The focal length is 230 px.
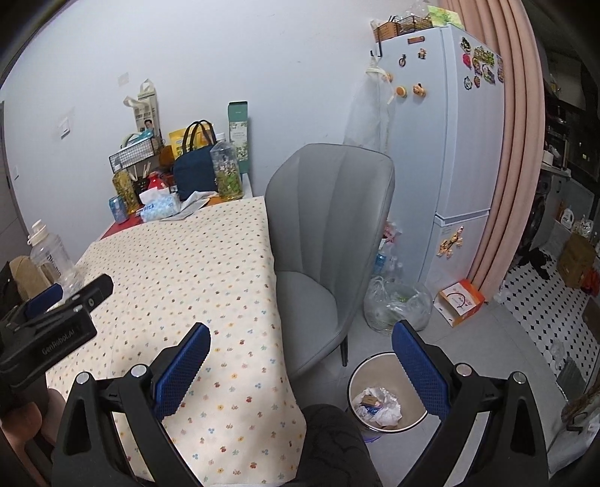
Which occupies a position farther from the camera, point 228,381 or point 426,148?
point 426,148

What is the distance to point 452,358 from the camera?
2.911 ft

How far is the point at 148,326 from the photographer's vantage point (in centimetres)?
31.9

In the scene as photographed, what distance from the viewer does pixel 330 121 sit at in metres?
1.033

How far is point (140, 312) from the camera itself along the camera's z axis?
344 mm

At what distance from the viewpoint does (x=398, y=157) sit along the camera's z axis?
1.003 metres

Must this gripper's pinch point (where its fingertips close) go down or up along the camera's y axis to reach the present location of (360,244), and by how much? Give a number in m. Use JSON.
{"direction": "up", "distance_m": 0.068}

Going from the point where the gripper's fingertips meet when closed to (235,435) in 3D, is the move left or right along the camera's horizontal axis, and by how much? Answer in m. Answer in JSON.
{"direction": "left", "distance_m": 0.072}

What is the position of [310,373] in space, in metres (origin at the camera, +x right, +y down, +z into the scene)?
(0.050, 0.534, 0.959)

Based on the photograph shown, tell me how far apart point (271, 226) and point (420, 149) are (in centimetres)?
73.3

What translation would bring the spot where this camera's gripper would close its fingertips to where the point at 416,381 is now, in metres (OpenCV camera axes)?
(0.049, 0.017, -0.050)

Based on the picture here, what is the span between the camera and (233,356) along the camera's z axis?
0.916 feet

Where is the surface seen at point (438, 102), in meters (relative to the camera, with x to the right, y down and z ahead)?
(0.543, -0.606, 0.624)

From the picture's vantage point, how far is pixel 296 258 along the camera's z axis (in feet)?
2.777

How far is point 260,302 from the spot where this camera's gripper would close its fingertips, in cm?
24.2

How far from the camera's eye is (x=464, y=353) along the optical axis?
0.887m

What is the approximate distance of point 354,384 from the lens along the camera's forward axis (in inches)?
22.28

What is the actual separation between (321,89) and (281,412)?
48.79 inches

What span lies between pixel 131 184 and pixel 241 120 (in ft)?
1.887

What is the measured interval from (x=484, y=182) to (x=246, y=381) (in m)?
1.206

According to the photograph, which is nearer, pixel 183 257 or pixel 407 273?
pixel 183 257

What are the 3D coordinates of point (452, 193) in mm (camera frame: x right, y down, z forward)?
(623, -260, 769)

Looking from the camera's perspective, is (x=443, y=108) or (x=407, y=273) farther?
(x=407, y=273)

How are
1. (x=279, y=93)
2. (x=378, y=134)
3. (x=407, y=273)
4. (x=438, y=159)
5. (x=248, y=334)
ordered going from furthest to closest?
(x=407, y=273) → (x=378, y=134) → (x=279, y=93) → (x=438, y=159) → (x=248, y=334)

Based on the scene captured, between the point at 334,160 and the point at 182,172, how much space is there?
0.535m

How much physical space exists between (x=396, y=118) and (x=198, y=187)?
948 millimetres

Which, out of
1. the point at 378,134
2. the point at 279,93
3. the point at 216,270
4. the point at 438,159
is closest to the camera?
the point at 216,270
